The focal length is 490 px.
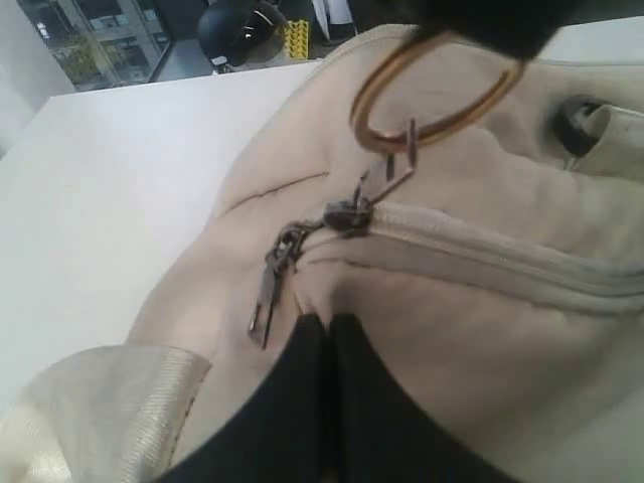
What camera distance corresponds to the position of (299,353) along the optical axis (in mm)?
95

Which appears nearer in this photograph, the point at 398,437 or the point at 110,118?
the point at 398,437

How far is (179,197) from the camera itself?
0.398 m

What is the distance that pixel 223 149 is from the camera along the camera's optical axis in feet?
1.411

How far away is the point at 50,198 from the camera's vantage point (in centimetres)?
43.6

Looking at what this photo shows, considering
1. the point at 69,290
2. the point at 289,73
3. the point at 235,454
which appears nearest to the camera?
the point at 235,454

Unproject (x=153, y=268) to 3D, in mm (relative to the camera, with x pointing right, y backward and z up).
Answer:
(-118, -350, -34)

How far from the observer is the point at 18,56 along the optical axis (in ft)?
1.808

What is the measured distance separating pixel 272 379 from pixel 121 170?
0.400 m

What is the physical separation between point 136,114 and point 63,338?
25.9 centimetres

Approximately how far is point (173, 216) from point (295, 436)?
33.4 cm

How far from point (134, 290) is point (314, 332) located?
26.9 cm

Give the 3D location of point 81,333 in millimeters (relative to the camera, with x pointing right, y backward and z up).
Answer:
(-155, -324, -74)

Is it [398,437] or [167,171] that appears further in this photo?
[167,171]

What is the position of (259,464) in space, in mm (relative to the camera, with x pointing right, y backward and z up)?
(-8, -62, -31)

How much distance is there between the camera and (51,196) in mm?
438

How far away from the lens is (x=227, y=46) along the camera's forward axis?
48.90 inches

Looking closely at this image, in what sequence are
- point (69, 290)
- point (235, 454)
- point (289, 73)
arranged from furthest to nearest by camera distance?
point (289, 73) → point (69, 290) → point (235, 454)

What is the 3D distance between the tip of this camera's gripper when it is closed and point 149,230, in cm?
29.1

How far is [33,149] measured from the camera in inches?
19.83

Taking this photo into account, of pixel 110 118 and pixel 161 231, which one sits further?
pixel 110 118

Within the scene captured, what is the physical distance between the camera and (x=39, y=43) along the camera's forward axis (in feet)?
1.867

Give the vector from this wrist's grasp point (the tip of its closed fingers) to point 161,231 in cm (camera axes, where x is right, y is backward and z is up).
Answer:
(-12.1, -25.4, 2.2)

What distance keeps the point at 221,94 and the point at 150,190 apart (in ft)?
0.452

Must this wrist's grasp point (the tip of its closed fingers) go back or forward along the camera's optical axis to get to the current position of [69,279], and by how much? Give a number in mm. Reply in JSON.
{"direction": "forward", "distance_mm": 241}

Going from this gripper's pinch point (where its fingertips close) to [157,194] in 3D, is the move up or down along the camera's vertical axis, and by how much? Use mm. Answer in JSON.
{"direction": "up", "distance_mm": 52}
